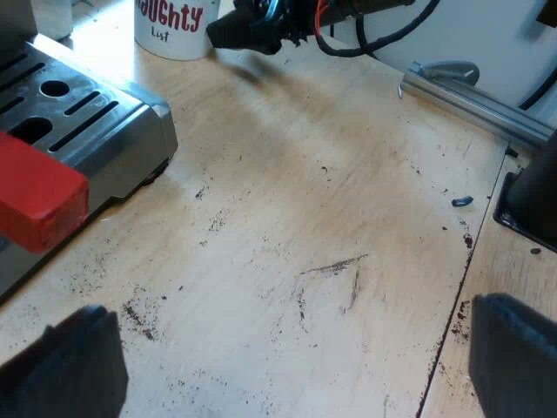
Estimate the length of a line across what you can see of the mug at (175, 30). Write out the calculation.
Actual size: about 6.9 cm
Endpoints: (134, 30), (205, 30)
Apparent size = 205 - 134 = 71 px
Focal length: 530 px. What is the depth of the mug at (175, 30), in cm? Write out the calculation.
Depth = focal length * actual size / apparent size = 530 * 6.9 / 71 = 51.5 cm
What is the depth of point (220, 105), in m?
0.491
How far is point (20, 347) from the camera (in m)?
0.303
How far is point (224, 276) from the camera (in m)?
0.369
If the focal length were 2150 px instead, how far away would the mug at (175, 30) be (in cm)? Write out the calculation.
Depth = focal length * actual size / apparent size = 2150 * 6.9 / 71 = 208.9 cm
